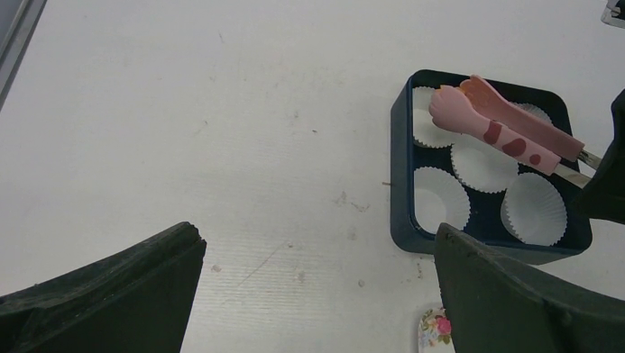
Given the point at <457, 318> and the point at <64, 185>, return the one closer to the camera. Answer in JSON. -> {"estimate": "point at <457, 318>"}
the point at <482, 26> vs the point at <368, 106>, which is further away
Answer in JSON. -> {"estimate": "point at <482, 26>"}
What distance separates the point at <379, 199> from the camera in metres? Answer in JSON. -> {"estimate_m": 0.406}
